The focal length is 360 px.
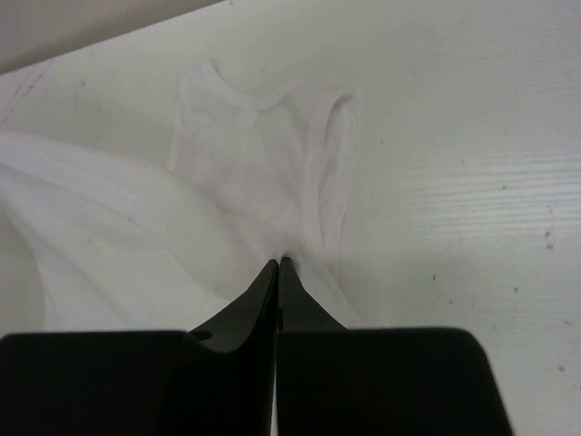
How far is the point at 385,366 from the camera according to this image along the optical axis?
0.03m

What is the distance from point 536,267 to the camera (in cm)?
23.7

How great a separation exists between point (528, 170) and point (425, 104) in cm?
8.7

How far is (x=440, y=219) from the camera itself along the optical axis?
0.862ft

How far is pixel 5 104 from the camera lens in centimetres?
48.7

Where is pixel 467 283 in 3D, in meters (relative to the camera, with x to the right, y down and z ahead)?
(0.125, 0.045, 0.253)

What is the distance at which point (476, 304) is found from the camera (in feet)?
0.82

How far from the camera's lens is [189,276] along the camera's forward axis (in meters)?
0.33

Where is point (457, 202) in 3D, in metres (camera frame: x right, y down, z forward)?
(0.121, -0.014, 0.259)

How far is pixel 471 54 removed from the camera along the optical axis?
262 mm

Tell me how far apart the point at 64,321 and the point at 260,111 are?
12.72 inches

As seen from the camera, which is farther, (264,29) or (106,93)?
(106,93)

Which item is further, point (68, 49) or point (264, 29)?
point (68, 49)

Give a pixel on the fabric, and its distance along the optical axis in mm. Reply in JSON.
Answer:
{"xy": [263, 164], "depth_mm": 324}

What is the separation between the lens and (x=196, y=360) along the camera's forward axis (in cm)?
3.8

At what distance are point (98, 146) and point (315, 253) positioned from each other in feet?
0.96

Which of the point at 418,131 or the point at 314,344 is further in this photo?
the point at 418,131

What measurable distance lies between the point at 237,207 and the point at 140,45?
22.8cm
